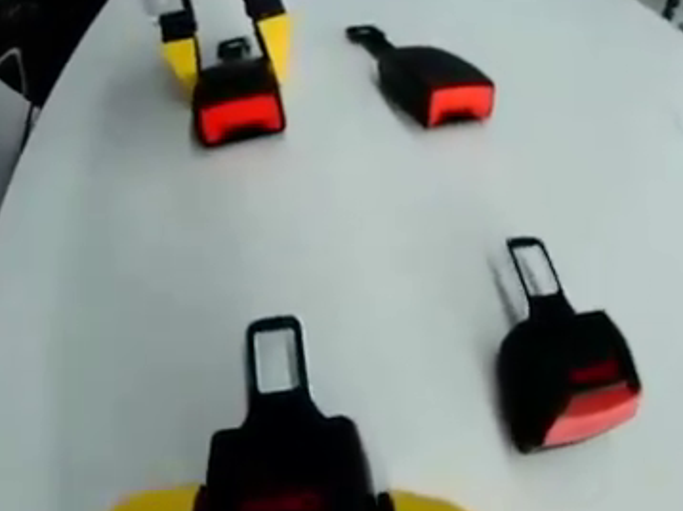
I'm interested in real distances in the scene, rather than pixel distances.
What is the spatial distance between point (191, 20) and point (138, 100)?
8.3 centimetres

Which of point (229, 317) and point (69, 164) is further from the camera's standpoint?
point (69, 164)

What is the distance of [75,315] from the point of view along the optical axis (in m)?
0.156

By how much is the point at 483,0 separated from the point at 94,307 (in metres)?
0.503

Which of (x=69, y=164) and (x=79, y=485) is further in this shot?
(x=69, y=164)

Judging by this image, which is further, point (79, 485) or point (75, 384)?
point (75, 384)

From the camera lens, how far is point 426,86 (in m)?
0.205

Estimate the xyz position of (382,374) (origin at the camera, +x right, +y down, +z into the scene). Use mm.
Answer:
(16, 43, 142)

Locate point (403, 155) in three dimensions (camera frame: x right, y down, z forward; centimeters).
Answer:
(3.4, -5.4, 21.2)

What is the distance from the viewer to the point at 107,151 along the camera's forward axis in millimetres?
227

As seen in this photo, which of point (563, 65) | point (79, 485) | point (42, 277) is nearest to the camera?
point (79, 485)

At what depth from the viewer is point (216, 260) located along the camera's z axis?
0.565ft

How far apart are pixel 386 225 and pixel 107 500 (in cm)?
16.5

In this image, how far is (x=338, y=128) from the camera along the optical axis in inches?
8.87

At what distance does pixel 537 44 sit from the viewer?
0.323 metres

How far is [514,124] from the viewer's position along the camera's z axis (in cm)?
23.4

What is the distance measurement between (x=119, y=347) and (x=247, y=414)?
7.0cm

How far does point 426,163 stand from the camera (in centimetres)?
20.9

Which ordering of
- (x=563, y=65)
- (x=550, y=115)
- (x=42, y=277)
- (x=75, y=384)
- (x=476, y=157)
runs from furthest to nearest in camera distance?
(x=563, y=65) → (x=550, y=115) → (x=476, y=157) → (x=42, y=277) → (x=75, y=384)

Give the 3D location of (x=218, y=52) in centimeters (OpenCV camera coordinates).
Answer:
(-9.3, -17.1, 29.0)

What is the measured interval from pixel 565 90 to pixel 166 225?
30.9 centimetres

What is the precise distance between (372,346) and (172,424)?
0.267 ft

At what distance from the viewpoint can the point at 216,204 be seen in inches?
7.55
